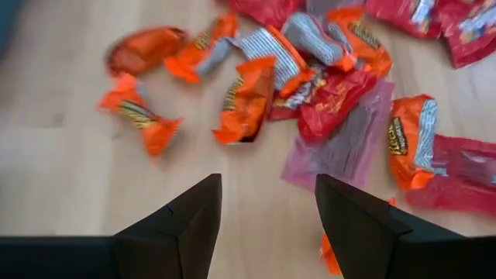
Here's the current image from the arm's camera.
Out of the red packet at x=336, y=97 and the red wrapper at x=467, y=18, the TCP is closer to the red packet.
In the photo, the orange packet at x=246, y=101 is found to the left of the gripper.
The forward distance from the fingertips along the gripper's axis to the orange packet at x=246, y=101 is 4 in.
